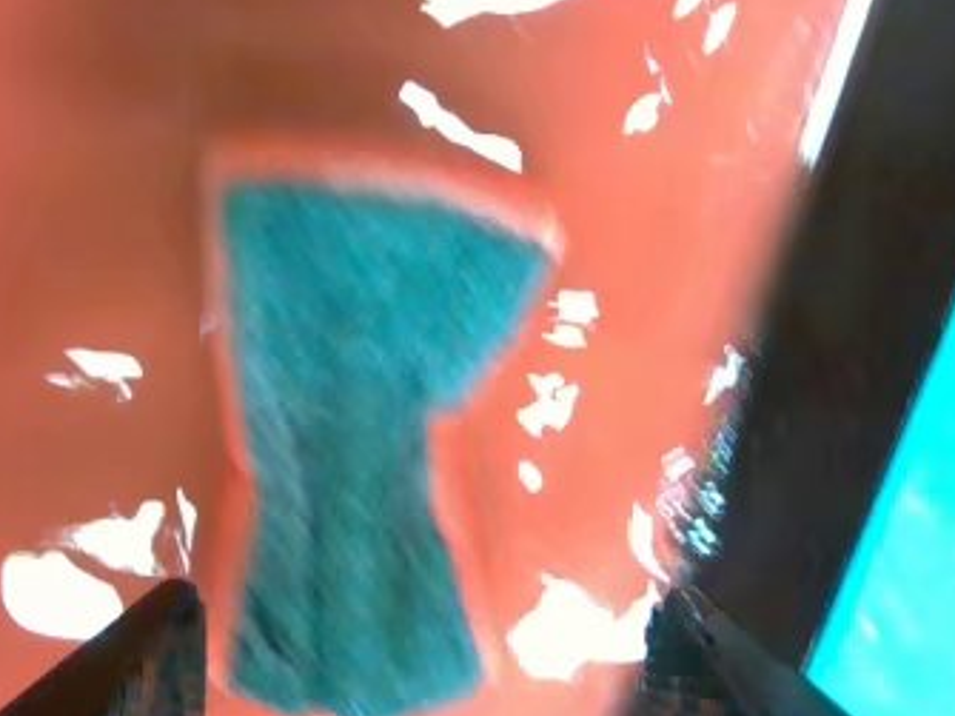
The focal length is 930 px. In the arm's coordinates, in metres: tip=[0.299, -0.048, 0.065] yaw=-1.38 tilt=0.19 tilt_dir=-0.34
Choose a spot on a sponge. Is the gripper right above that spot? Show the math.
Sponge: at (380, 280)
Where the gripper would land: (396, 447)
Error right in the image ≈ -0.002 m
Error up in the image ≈ 0.025 m
Image right, in the arm's axes = (cos(yaw), sin(yaw)) = (cos(-1.38), sin(-1.38)) = (0.190, -0.982)
Image up, in the arm's axes = (-sin(yaw), cos(yaw)) = (0.982, 0.190)
Move = error right * image right + error up * image up = -0.002 * (0.190, -0.982) + 0.025 * (0.982, 0.190) = (0.024, 0.007) m
New position = tip + move = (0.299, -0.048) + (0.024, 0.007) = (0.323, -0.041) m
Distance to move = sqrt(0.024^2 + 0.007^2) = 0.025 m
Lined up (within 0.02 m)? 0.025 >= 0.02, so no
